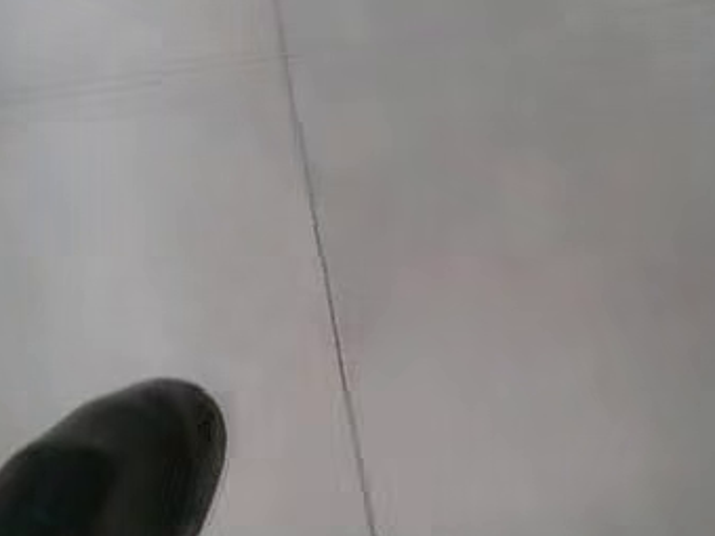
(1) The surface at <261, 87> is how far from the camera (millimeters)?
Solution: 796 millimeters.
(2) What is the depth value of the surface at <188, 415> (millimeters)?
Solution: 97 millimeters.
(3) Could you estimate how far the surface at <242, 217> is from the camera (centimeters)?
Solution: 75.0 centimeters.
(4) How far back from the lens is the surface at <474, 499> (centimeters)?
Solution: 65.4 centimeters.
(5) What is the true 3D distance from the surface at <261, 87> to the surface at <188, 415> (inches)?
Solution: 28.5 inches.
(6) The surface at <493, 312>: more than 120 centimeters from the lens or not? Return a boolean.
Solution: False
